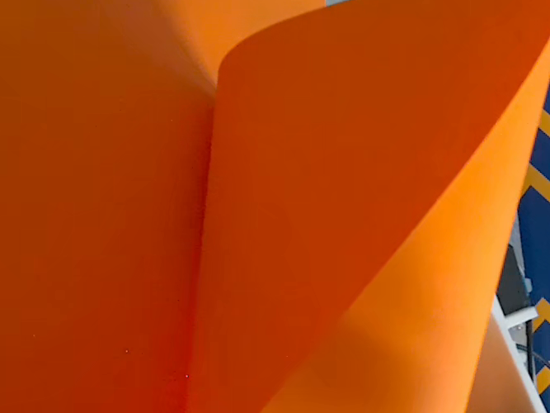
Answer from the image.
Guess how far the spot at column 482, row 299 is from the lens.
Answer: 11.1 cm
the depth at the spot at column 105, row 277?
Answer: 19.3 cm
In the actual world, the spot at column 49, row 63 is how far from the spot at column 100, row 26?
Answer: 2.3 cm
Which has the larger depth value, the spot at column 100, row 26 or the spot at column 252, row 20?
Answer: The spot at column 252, row 20
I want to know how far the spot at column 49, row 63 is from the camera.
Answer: 18.7 cm
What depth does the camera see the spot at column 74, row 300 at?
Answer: 18.5 cm
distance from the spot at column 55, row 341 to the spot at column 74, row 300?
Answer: 1.2 cm
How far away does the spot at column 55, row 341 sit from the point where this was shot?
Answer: 17.9 cm
